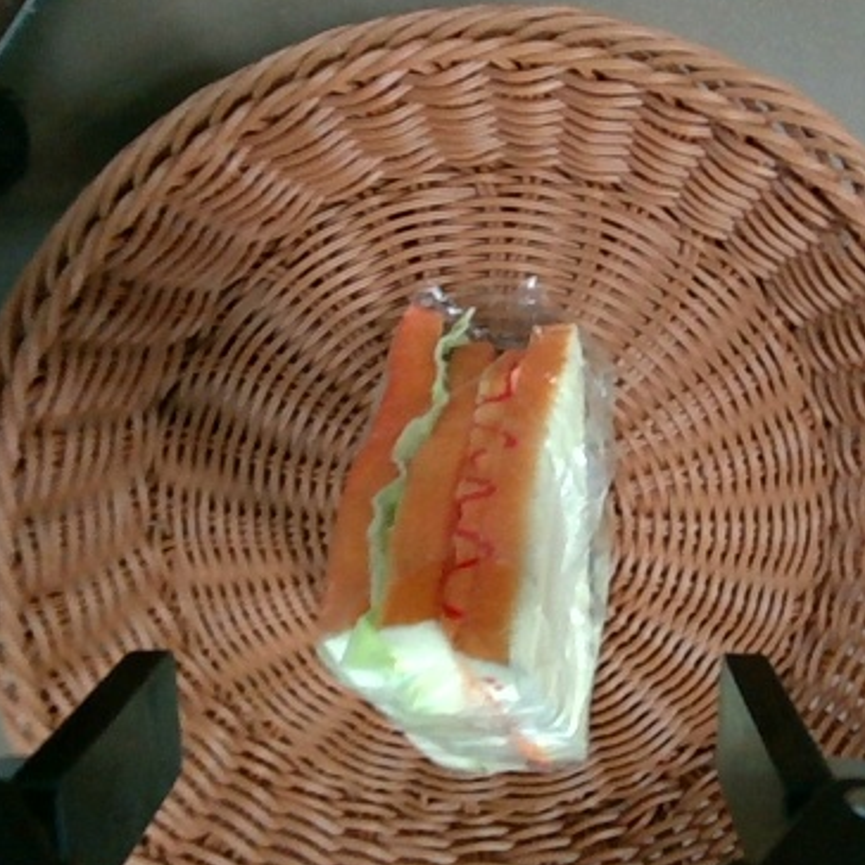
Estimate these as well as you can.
Question: By how much should the gripper move forward to bring its tips level with the sandwich, in centimeters? Return JSON.
Answer: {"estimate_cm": 3.0}

Question: By how much should the gripper move forward to bring its tips level with the basket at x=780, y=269, in centimeters? Return JSON.
Answer: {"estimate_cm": 12.3}

Question: Alignment to the basket, two components please: lateral and vertical. In centimeters, please. Return JSON. Positive means left and down.
Answer: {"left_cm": -8.9, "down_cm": -6.5}

